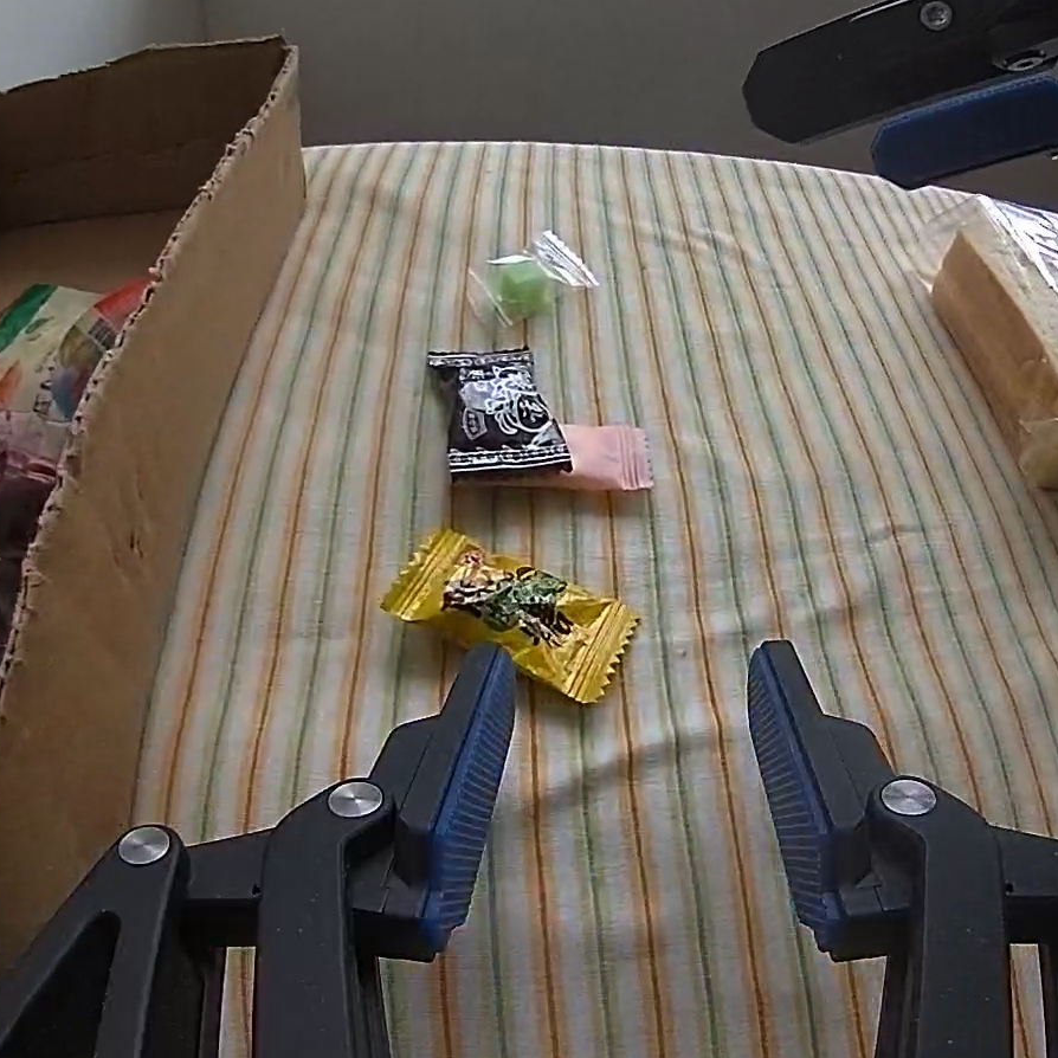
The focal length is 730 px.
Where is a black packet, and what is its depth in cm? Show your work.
Location: (503, 426)
Edges: (448, 422), (545, 402)
Size in pixels = sqrt((545 - 448)**2 + (422 - 402)**2) = 99 px
True size ~ 2.4 cm
Depth = focal length * true size / size in pixels = 730 * 2.4 / 99 = 17.7 cm
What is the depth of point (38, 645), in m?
0.073
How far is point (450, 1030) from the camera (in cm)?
9.6
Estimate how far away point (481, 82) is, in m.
0.625
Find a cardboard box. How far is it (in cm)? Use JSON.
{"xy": [76, 180], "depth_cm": 20.3}
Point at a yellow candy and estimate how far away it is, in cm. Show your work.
Location: (562, 634)
Edges: (409, 563), (618, 660)
Size in pixels = sqrt((618 - 409)**2 + (660 - 563)**2) = 230 px
True size ~ 4.8 cm
Depth = focal length * true size / size in pixels = 730 * 4.8 / 230 = 15.2 cm
